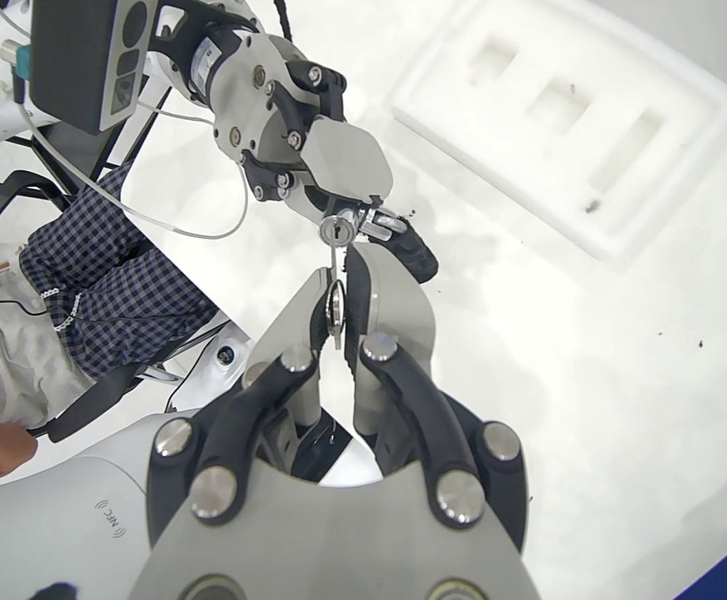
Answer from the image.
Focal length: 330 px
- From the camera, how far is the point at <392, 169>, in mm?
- It's roughly 421 millimeters from the lens.
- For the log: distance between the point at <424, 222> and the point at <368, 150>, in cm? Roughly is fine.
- It comes to 26 centimeters.
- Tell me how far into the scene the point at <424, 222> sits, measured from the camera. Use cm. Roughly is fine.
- That's 42 centimeters.
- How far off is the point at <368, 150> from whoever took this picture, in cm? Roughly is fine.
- Somewhere near 17 centimeters.
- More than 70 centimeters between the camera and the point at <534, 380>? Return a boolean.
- False
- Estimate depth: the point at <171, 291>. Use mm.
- Approximately 625 millimeters.
